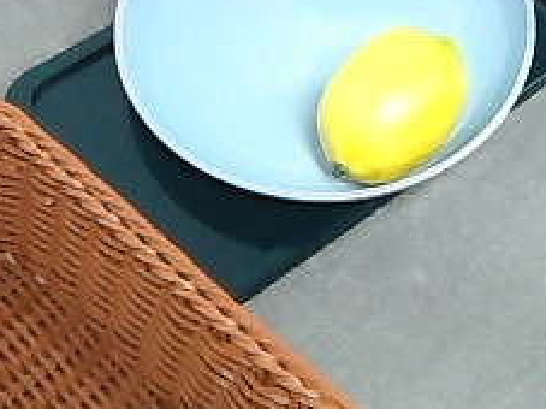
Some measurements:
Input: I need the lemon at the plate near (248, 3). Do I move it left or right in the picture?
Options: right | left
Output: left
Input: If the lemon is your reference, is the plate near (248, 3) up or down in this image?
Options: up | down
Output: up
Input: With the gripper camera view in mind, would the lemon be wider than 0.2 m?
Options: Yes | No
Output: No
